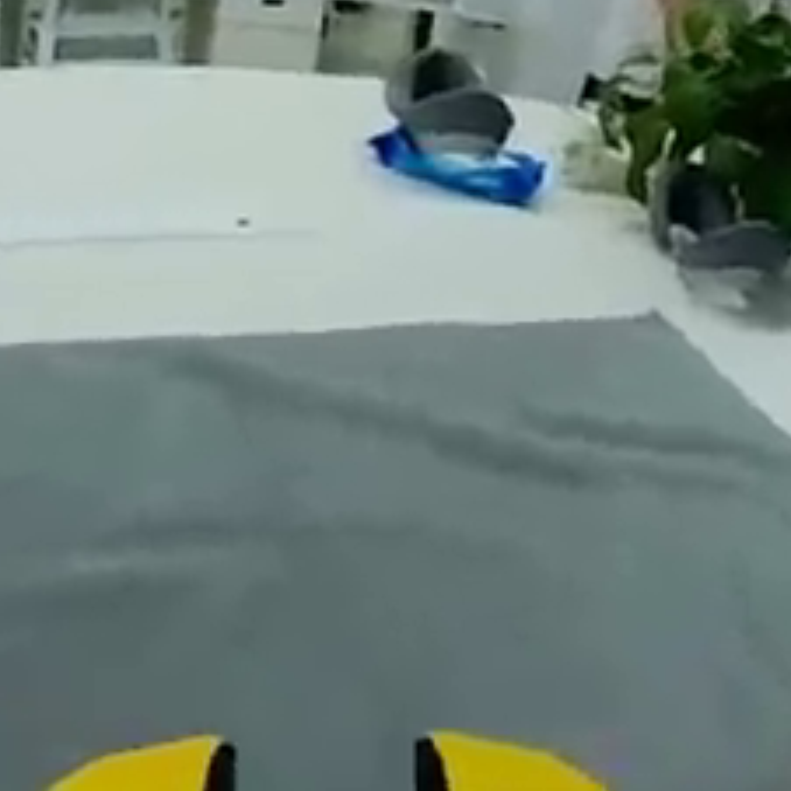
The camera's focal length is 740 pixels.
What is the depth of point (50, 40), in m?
2.284
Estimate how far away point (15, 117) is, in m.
0.717
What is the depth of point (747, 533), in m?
0.350
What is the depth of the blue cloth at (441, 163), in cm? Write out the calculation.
Real span: about 17.6 cm
Opposite edges: (371, 148), (542, 185)
Apparent span = sqrt((542 - 371)^2 + (185 - 148)^2) = 175 px
Distance from the camera = focal length * real span / apparent span = 740 * 17.6 / 175 = 74.4 cm
